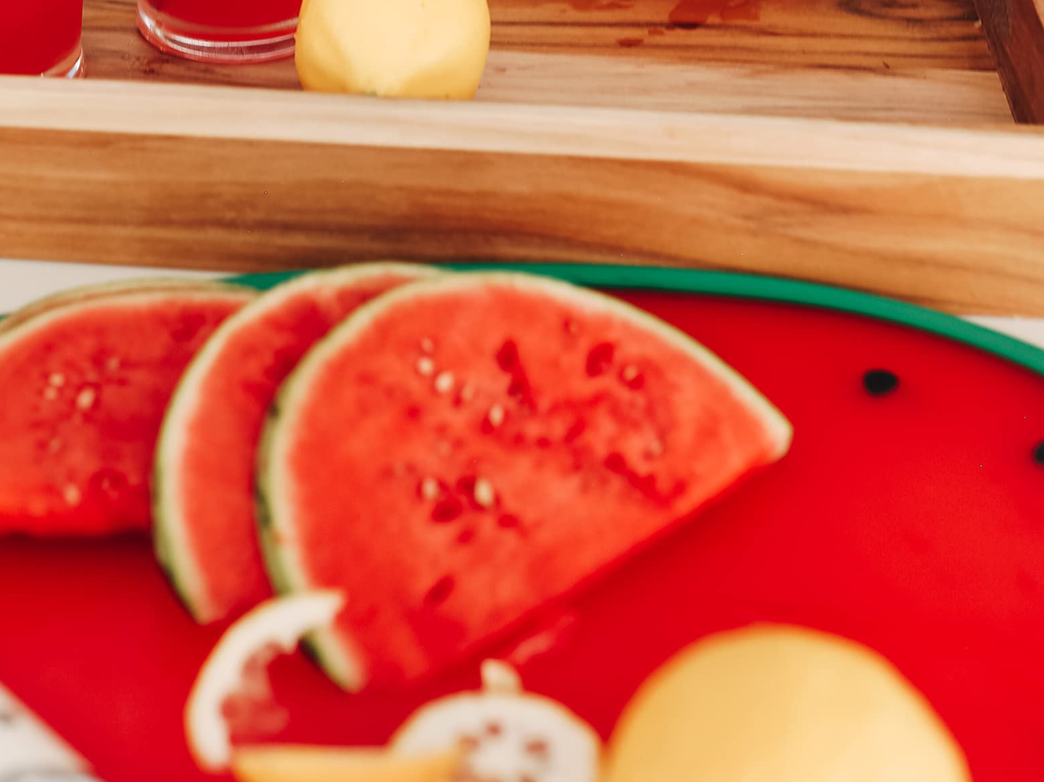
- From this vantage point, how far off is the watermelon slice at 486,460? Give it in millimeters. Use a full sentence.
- Looking through the camera, the watermelon slice at 486,460 is about 750 millimetres away.
